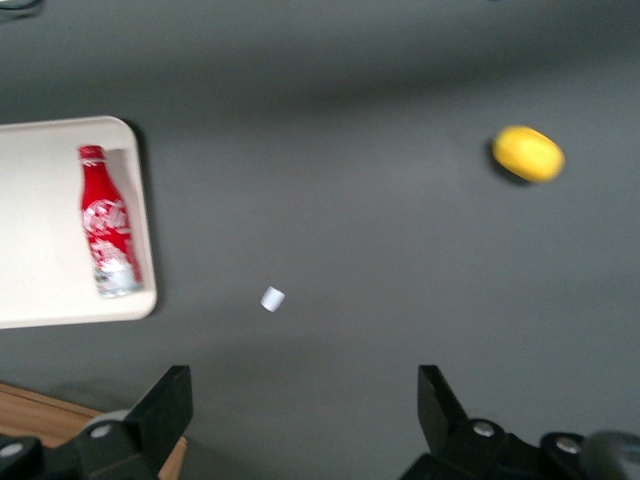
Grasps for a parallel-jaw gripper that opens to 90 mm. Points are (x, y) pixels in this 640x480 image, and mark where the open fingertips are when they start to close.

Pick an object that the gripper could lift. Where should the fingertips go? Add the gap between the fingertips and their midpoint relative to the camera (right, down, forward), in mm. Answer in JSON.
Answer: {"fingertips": [[80, 226], [142, 216]], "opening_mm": 86, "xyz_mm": [-282, -26, 508]}

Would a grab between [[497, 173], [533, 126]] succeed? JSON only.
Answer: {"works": true}

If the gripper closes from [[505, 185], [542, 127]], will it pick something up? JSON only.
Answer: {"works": true}

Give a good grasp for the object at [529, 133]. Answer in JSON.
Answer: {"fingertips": [[506, 180], [537, 129]]}

